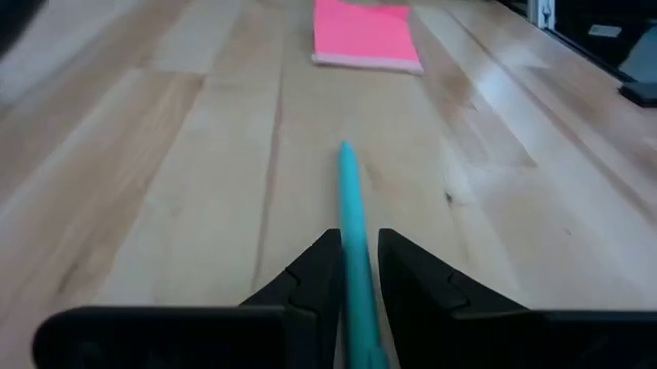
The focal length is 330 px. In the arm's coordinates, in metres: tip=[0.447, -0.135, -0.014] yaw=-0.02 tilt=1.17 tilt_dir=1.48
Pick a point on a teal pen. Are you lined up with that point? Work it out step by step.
Teal pen: at (350, 210)
Going straight down, the gripper lands at: (361, 245)
Offset right in the picture ≈ -0.007 m
Offset up in the picture ≈ -0.002 m
Picture right, in the arm's axes = (cos(yaw), sin(yaw)) = (cos(-0.02), sin(-0.02)) = (1.000, -0.020)
Picture up, in the arm's axes = (-sin(yaw), cos(yaw)) = (0.020, 1.000)
Move = offset right * picture right + offset up * picture up = -0.007 * (1.000, -0.020) + (-0.002) * (0.020, 1.000) = (-0.007, -0.002) m
Target = tip + move = (0.447, -0.135) + (-0.007, -0.002) = (0.440, -0.137) m
Distance to move = sqrt((-0.007)^2 + (-0.002)^2) = 0.007 m
Lined up (within 0.02 m)? 0.007 < 0.02, so yes
